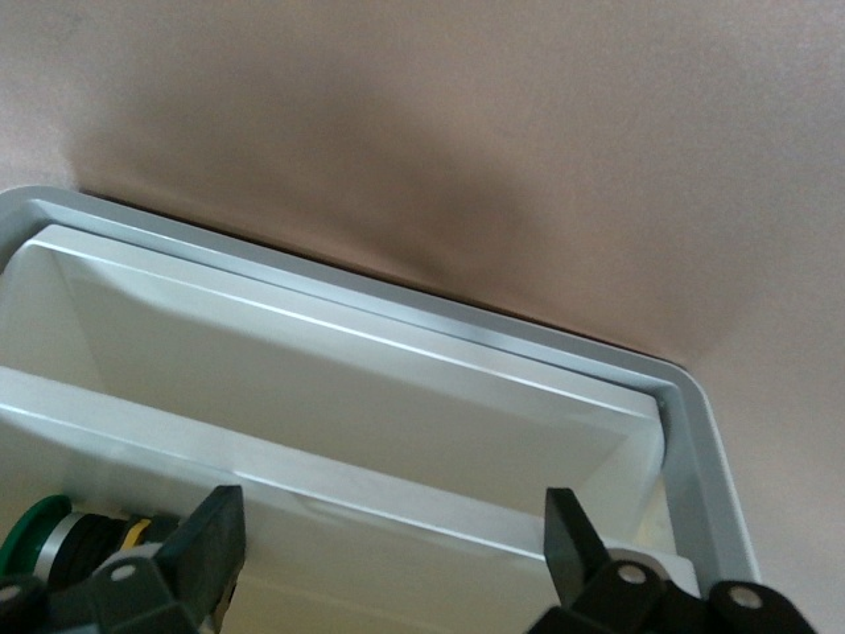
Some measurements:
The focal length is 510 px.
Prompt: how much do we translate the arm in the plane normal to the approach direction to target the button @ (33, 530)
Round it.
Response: Left by 11 cm, down by 0 cm

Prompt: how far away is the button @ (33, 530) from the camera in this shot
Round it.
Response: About 16 cm

